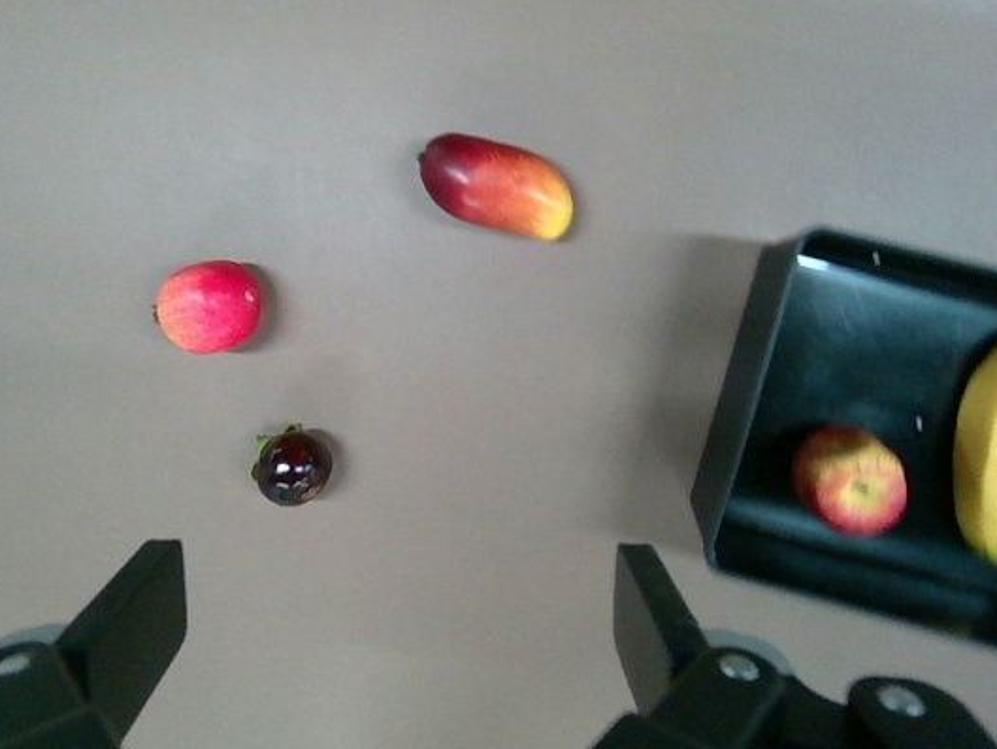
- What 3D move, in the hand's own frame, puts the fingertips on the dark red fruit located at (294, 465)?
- 0.109 meters left, then 0.101 meters down, then 0.405 meters forward
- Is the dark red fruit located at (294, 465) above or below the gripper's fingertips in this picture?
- above
